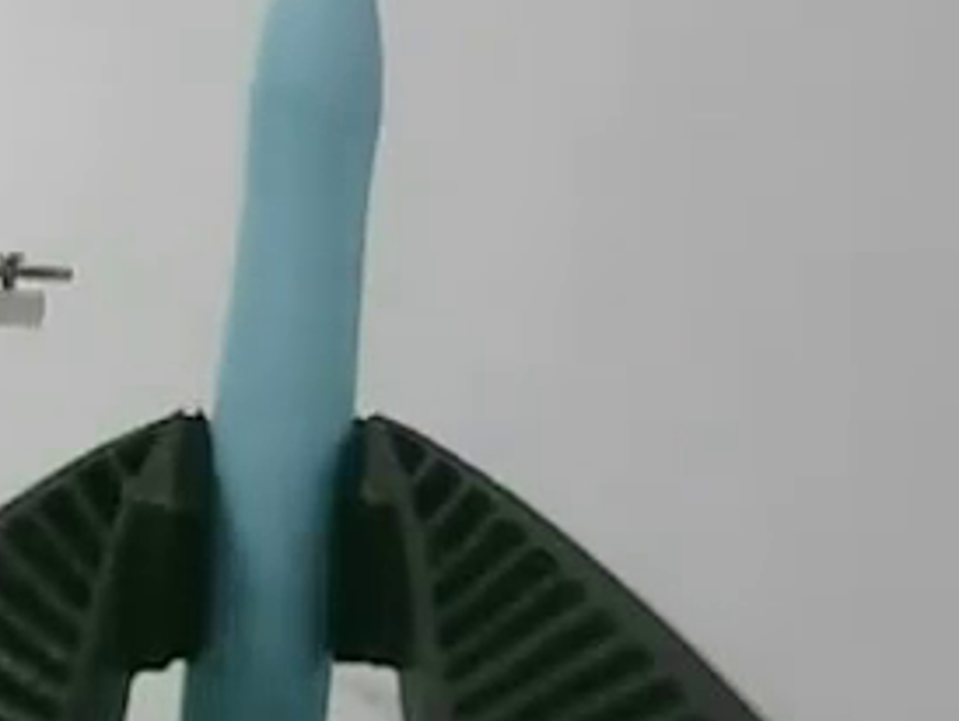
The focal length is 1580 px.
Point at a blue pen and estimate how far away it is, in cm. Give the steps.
Pixel: (295, 211)
Endpoints: (208, 433), (347, 446)
Apparent size = √((347 - 208)² + (446 - 433)²) = 140 px
Actual size ≈ 1.1 cm
Depth = focal length × actual size / apparent size = 1580 × 1.1 / 140 = 12.4 cm
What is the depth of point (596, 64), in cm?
49.6
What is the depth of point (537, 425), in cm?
48.1
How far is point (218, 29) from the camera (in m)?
0.566
